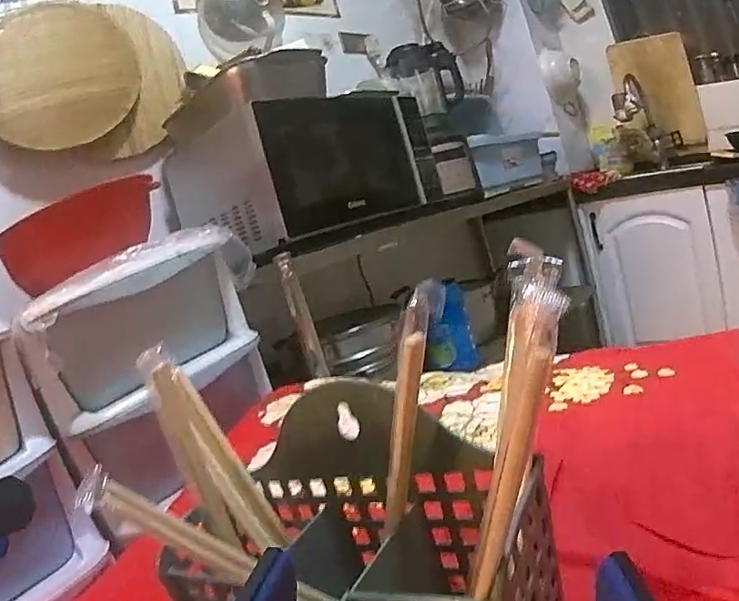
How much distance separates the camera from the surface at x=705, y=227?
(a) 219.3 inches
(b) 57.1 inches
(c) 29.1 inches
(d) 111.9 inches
b
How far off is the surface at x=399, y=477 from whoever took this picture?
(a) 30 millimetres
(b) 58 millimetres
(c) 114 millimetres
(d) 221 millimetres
d
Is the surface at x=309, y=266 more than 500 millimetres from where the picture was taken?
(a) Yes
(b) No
a
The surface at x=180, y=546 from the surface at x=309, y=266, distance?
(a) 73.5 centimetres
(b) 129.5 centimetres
a
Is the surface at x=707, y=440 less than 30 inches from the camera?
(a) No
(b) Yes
b
